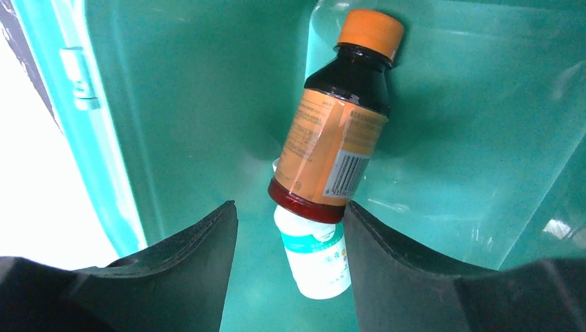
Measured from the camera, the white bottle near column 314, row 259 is 19.5 cm away.
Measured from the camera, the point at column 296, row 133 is 14.8 cm away.
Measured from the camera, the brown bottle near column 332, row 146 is 14.0 cm away.
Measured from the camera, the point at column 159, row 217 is 13.1 cm away.
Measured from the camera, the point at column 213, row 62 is 12.6 cm away.
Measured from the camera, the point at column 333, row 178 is 14.5 cm away.
